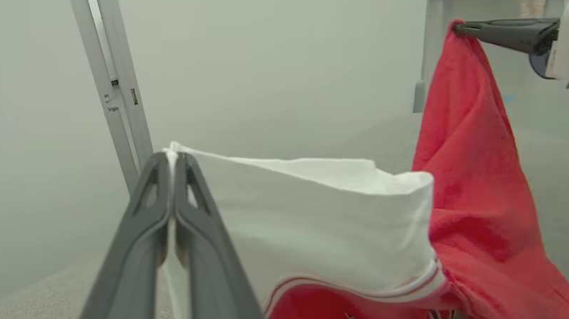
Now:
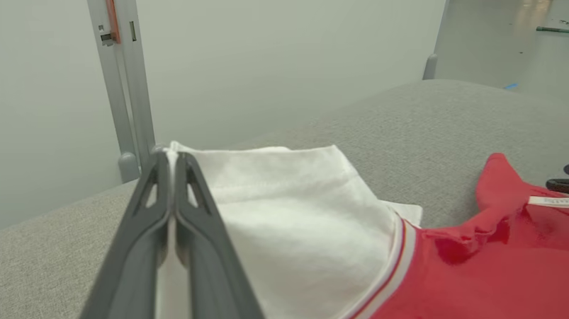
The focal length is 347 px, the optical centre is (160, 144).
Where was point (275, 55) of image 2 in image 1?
[266, 101]
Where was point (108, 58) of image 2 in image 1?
[114, 121]
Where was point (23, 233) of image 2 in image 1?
[51, 288]
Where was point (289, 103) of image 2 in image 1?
[285, 141]
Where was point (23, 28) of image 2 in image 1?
[40, 105]
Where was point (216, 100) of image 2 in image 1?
[215, 146]
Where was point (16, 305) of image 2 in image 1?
out of view
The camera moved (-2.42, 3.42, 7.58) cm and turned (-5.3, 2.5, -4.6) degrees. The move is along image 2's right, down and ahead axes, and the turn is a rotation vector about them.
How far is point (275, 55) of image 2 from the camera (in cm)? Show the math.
In image 1: (266, 101)
Lens distortion: small
Without the rotation = (266, 101) rotated by (5.3, -2.5, 4.6) degrees = (255, 77)
Disparity in y = 77 - 55 = 22 px
Pixels from centre = 77 - 144 = -67 px
Depth = (focal length × move down - pixels from centre × move ahead) / disparity = (347 × 3.42 - (-67) × 7.58) / 22 = (1186.74 - (-507.86)) / 22 = 1694.6 / 22 = 77.0 cm
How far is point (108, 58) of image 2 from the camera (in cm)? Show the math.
In image 1: (114, 121)
Lens distortion: small
Without the rotation = (114, 121) rotated by (5.3, -2.5, 4.6) degrees = (101, 84)
Disparity in y = 84 - 58 = 26 px
Pixels from centre = 84 - 144 = -60 px
Depth = (focal length × move down - pixels from centre × move ahead) / disparity = (347 × 3.42 - (-60) × 7.58) / 26 = (1186.74 - (-454.8)) / 26 = 1641.54 / 26 = 63.1 cm
